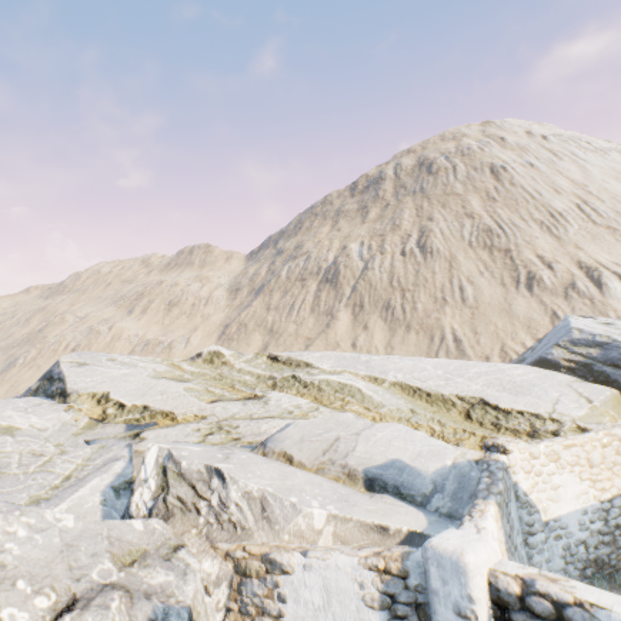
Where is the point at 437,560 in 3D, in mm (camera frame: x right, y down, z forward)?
(1466, 2919, 5946)

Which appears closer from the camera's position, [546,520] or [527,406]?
[546,520]

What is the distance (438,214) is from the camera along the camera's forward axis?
6948 centimetres

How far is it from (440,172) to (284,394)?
7285cm

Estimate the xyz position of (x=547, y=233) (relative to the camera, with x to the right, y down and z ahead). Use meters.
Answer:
(29.30, -9.95, 59.28)

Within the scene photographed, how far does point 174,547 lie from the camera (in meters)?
6.86

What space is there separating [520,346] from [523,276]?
11.7m

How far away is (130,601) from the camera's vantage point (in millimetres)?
5706

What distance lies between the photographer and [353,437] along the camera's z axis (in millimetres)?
10942

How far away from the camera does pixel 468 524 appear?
719 cm

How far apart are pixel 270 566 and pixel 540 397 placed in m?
13.7

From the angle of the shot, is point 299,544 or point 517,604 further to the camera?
point 299,544

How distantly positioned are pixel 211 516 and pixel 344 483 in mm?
3280

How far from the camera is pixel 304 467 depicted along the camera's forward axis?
1025cm

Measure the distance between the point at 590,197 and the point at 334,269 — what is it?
35972 mm

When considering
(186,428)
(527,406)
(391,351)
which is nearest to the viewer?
(186,428)

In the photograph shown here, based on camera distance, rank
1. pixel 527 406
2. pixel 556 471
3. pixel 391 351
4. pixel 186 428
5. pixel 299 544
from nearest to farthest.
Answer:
pixel 299 544 → pixel 556 471 → pixel 186 428 → pixel 527 406 → pixel 391 351

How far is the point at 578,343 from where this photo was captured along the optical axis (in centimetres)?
2207

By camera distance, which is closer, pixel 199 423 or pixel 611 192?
pixel 199 423

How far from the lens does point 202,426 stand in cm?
1323

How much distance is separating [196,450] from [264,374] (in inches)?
366

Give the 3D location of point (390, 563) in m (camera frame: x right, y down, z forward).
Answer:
(0.97, 3.17, 6.32)

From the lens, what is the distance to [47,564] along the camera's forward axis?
18.4 ft
